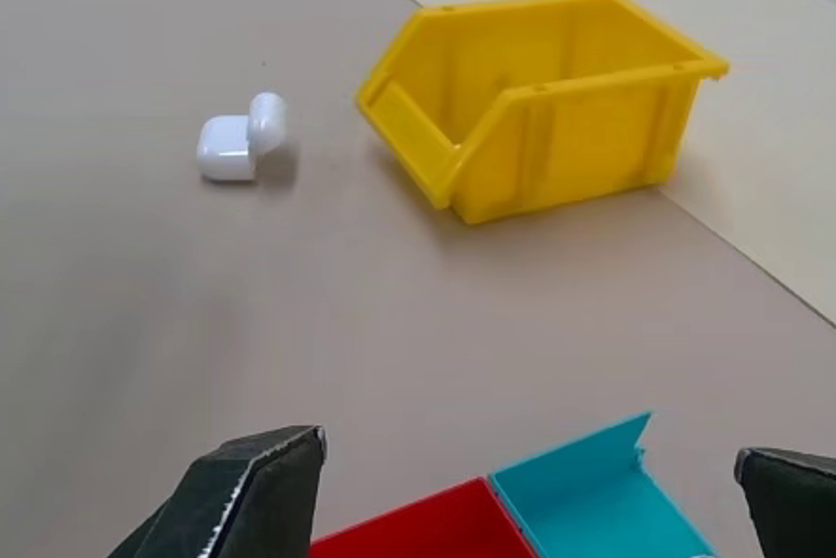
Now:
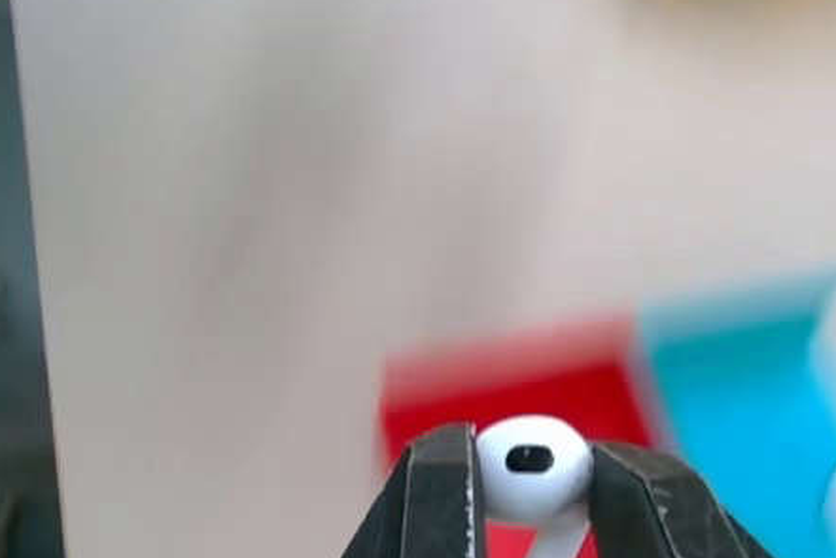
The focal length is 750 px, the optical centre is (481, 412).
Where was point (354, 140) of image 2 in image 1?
[234, 361]
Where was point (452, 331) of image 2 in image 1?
[340, 494]
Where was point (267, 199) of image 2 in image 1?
[161, 416]
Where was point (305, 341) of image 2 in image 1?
hidden
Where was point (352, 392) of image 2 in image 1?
out of view
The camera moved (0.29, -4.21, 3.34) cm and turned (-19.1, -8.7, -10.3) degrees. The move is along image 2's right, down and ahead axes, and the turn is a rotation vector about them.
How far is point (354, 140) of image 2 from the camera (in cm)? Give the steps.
Same point in image 1: (234, 361)
Lens distortion: small
With the camera's turn undone = (234, 361) rotated by (19.1, 8.7, 10.3) degrees = (376, 65)
Disparity in y = 65 − 140 = -75 px
Pixels from centre = 65 − 412 = -347 px
Depth = (focal length × move down − pixels from centre × move ahead) / disparity = (750 × (-4.21) − (-347) × 3.34) / (-75) = (-3157.5 − (-1158.98)) / (-75) = -1998.52 / (-75) = 26.6 cm
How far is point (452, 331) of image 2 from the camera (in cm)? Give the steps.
Same point in image 1: (340, 494)
Lens distortion: small
With the camera's turn undone = (340, 494) rotated by (19.1, 8.7, 10.3) degrees = (464, 226)
Disparity in y = 226 − 331 = -105 px
Pixels from centre = 226 − 412 = -186 px
Depth = (focal length × move down − pixels from centre × move ahead) / disparity = (750 × (-4.21) − (-186) × 3.34) / (-105) = (-3157.5 − (-621.24)) / (-105) = -2536.26 / (-105) = 24.2 cm
